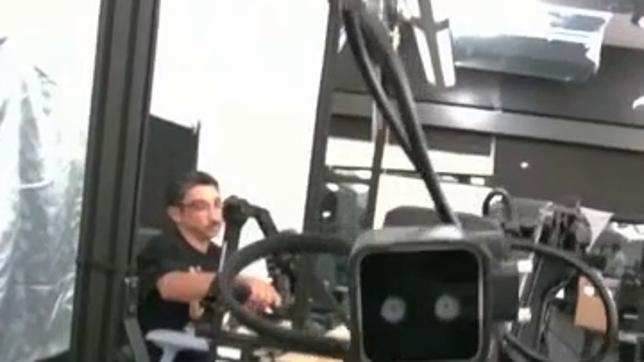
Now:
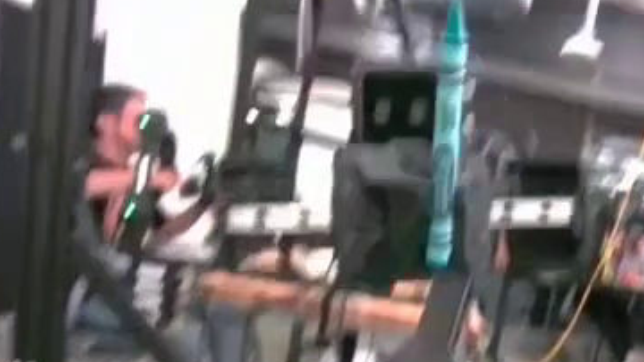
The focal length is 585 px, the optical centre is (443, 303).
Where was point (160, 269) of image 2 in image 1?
[237, 351]
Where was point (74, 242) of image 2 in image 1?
[122, 360]
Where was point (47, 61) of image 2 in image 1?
[99, 182]
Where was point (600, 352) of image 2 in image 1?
out of view
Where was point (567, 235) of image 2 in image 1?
moved
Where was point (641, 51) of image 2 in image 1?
out of view
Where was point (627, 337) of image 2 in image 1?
out of view
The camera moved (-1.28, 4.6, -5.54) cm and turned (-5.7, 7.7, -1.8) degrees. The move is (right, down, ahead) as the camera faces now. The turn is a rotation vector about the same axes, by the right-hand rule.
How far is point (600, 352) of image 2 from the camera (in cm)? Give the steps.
In image 1: out of view, so can't triangulate
Estimated depth ≈ 473.1 cm
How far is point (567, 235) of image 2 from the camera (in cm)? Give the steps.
In image 1: it moved, so can't triangulate
Estimated depth ≈ 30.7 cm
